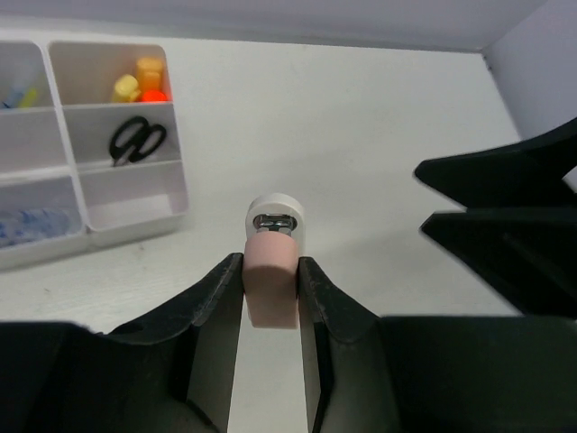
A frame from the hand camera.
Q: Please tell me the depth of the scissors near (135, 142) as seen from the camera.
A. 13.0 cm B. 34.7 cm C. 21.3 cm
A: B. 34.7 cm
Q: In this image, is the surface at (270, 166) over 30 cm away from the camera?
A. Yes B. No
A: A. Yes
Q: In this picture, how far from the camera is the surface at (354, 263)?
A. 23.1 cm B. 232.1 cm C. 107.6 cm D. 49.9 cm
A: D. 49.9 cm
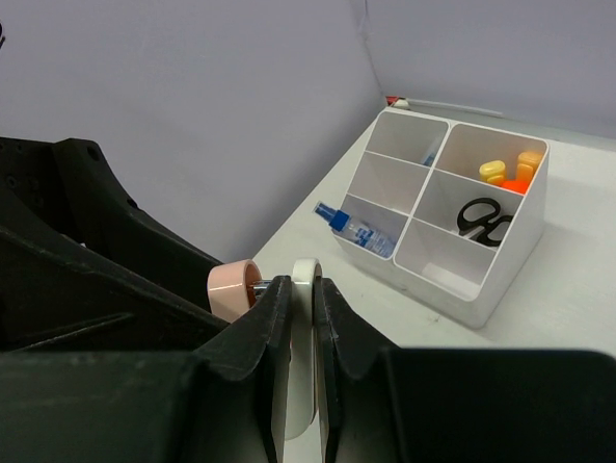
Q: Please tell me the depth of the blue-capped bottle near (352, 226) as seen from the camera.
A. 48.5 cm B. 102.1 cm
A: A. 48.5 cm
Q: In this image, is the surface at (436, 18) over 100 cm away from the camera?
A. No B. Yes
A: A. No
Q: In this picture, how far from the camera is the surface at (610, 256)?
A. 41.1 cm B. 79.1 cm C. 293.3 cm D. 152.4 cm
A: A. 41.1 cm
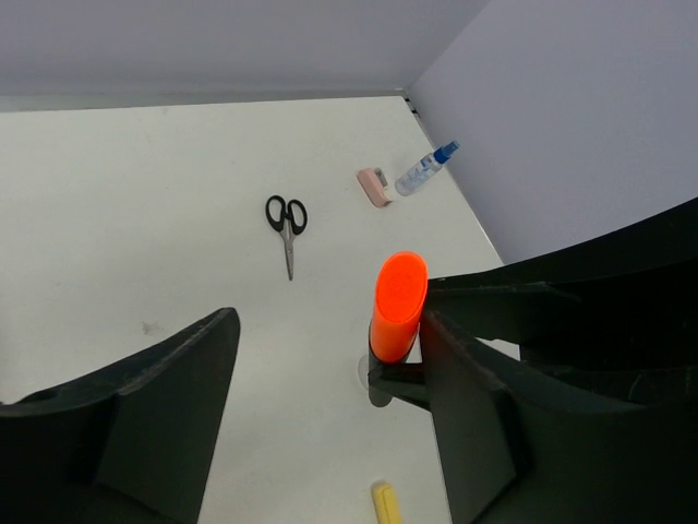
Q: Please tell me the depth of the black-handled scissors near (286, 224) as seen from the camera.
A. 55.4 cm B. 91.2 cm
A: A. 55.4 cm
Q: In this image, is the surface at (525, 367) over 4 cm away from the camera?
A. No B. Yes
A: B. Yes
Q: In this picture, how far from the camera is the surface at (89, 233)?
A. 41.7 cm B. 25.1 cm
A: A. 41.7 cm
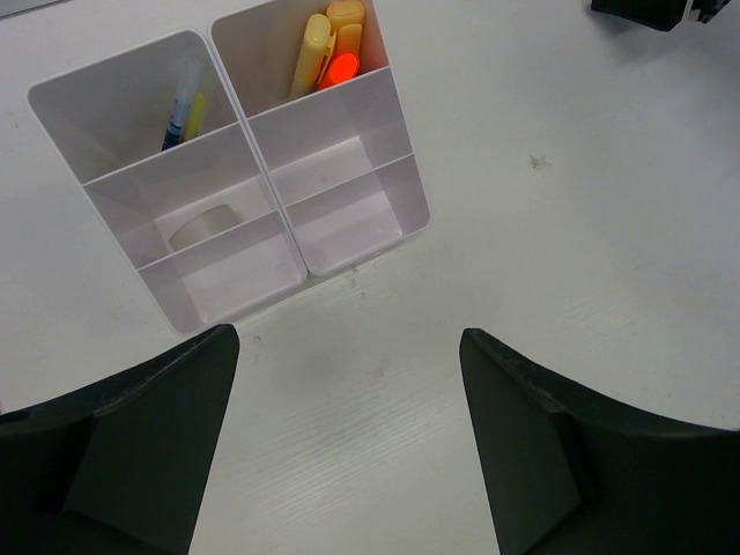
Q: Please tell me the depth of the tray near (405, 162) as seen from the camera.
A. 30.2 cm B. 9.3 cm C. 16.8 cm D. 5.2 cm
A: A. 30.2 cm
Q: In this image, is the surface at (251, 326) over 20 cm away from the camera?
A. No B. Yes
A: B. Yes
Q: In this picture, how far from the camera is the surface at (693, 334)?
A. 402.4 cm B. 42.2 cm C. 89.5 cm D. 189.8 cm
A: B. 42.2 cm
